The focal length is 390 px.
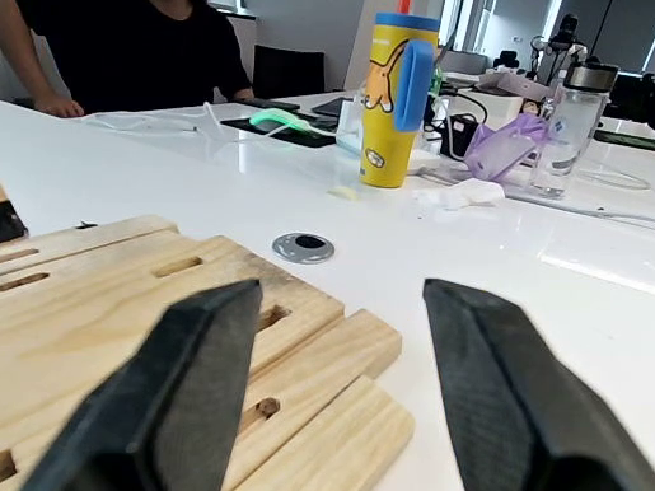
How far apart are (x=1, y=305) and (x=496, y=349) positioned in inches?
10.08

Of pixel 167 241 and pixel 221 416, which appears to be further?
pixel 167 241

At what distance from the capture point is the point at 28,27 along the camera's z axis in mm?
1010

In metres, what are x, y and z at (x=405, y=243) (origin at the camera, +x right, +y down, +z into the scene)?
(0.080, -0.002, 0.396)

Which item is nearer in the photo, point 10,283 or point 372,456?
point 372,456

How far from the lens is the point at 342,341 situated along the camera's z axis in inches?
8.46

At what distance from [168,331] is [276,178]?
0.484m

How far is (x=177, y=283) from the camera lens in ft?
0.811

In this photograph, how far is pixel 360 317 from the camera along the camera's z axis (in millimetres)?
237

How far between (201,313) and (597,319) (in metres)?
0.333

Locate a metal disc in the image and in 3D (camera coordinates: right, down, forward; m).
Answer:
(304, 246), at (-0.021, 0.001, 0.358)

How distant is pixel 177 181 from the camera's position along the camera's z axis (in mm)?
487

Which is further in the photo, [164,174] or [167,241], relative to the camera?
[164,174]

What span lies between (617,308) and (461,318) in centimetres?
33.0

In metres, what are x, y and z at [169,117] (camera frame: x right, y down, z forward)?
(-0.321, -0.258, 0.816)

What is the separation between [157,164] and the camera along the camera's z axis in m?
0.534

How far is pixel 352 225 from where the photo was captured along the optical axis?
0.423m

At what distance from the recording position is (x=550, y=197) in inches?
22.79
